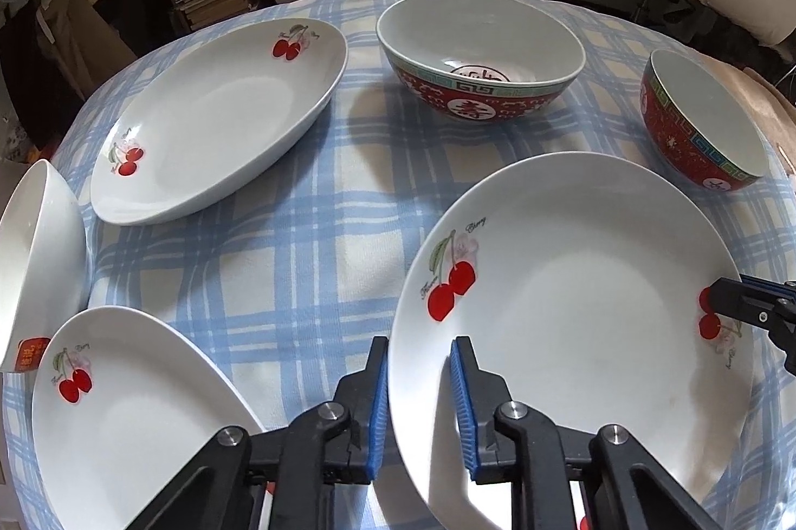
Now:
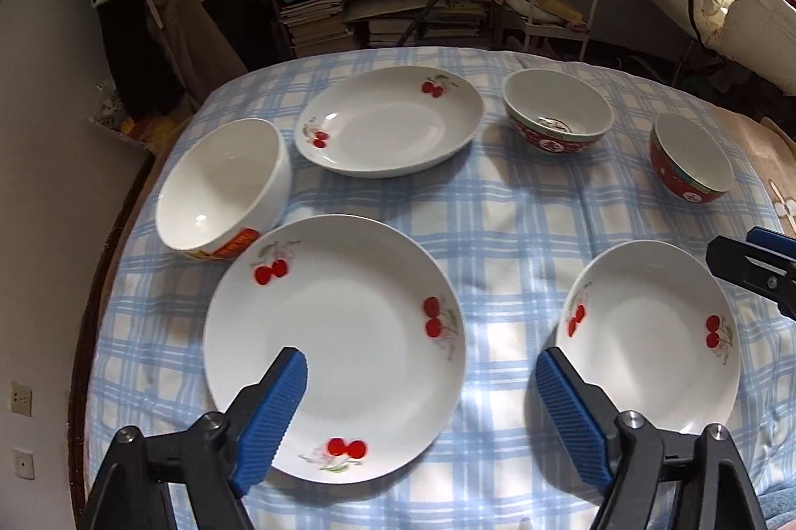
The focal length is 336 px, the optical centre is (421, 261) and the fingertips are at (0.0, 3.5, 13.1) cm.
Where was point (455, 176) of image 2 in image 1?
[292, 192]
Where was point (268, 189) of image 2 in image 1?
[25, 281]
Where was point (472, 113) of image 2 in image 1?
[326, 72]
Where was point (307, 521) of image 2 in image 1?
out of view
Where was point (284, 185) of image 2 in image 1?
[64, 255]
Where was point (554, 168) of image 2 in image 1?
[481, 148]
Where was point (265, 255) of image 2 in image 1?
[61, 366]
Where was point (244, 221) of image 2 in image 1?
[15, 332]
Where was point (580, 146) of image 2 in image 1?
[528, 106]
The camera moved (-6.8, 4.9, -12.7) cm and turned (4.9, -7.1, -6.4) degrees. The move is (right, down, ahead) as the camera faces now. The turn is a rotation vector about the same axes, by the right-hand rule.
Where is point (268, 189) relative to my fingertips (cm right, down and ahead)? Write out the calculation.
Match in image 1: (25, 281)
Lens distortion: too large to triangulate
Depth by eye ≈ 21.9 cm
Right of the camera ≈ -11.0 cm
Down from the camera ≈ -5.2 cm
From the fingertips = (right, down, depth) − fingertips = (-11.0, -5.2, 21.9) − (0.0, 3.5, 13.1) = (-11.0, -8.7, 8.8) cm
Between the fingers? no
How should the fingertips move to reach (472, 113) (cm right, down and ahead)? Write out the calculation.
Match in image 1: (326, 72)
Lens distortion: too large to triangulate
Depth by eye ≈ 30.4 cm
Right of the camera ≈ 5.0 cm
Down from the camera ≈ -14.5 cm
From the fingertips = (right, down, depth) − fingertips = (5.0, -14.5, 30.4) − (0.0, 3.5, 13.1) = (5.0, -18.0, 17.3) cm
Between the fingers? no
